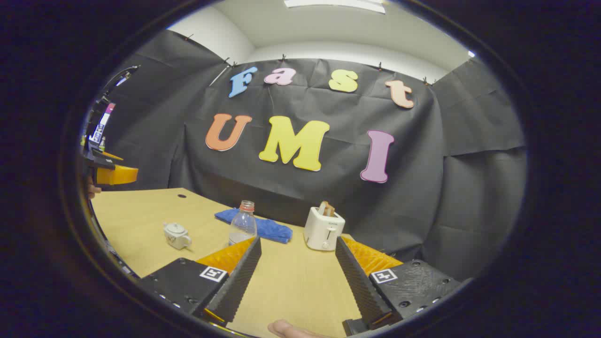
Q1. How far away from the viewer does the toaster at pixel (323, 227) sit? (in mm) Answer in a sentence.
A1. The depth is 522 mm.

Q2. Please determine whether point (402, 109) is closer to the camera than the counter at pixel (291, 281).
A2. No.

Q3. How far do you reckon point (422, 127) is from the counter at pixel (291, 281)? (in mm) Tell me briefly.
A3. Close to 971 mm.

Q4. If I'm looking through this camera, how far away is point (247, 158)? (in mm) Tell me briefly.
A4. Around 843 mm.

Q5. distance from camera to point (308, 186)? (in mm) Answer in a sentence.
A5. I'd say 766 mm.

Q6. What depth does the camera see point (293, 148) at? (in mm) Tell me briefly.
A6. Estimated at 799 mm.

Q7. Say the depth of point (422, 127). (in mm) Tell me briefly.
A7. Maybe 602 mm.

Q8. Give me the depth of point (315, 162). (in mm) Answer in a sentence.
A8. Its depth is about 767 mm.

